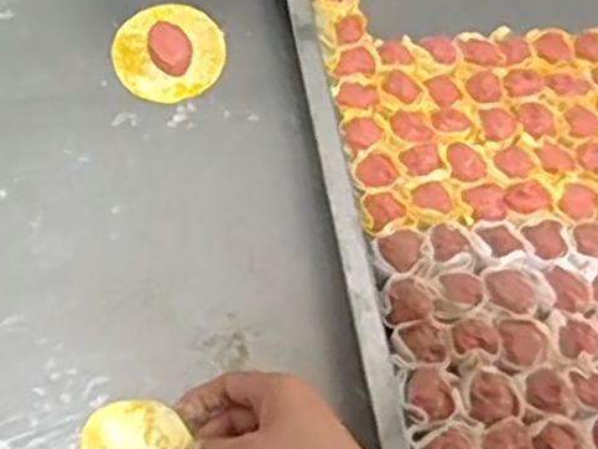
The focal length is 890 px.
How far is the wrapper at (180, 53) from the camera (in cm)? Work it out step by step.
Endpoints: (110, 53), (227, 53)
Physical span ~ 8.5 cm
Span in the image = 227 - 110 = 117 px
Depth = focal length * physical span / span in the image = 890 * 8.5 / 117 = 64.7 cm
